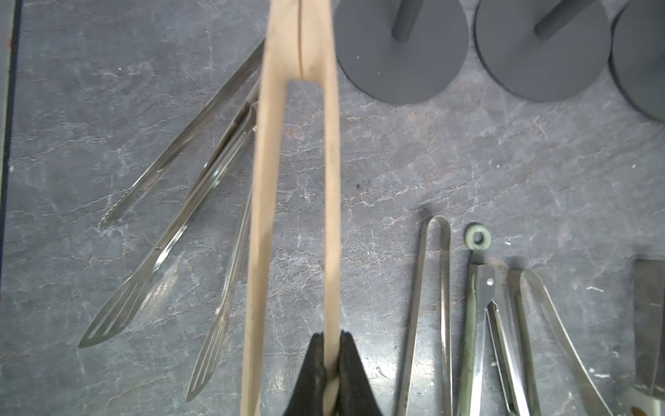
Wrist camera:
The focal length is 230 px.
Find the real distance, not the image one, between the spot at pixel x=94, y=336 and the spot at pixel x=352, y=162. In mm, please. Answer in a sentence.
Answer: The distance of the spot at pixel x=94, y=336 from the spot at pixel x=352, y=162 is about 290 mm.
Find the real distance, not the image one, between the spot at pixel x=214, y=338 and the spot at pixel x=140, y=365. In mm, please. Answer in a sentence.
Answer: The distance of the spot at pixel x=214, y=338 from the spot at pixel x=140, y=365 is about 72 mm.
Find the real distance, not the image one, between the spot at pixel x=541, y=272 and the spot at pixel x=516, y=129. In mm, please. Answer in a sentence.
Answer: The distance of the spot at pixel x=541, y=272 from the spot at pixel x=516, y=129 is about 134 mm.
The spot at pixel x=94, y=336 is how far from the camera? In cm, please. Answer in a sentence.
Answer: The distance from the camera to the spot at pixel x=94, y=336 is 21.9 cm.
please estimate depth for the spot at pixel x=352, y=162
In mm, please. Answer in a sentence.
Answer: The spot at pixel x=352, y=162 sits 232 mm from the camera.
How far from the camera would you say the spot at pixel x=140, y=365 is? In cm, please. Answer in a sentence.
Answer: The spot at pixel x=140, y=365 is at a depth of 21.7 cm.
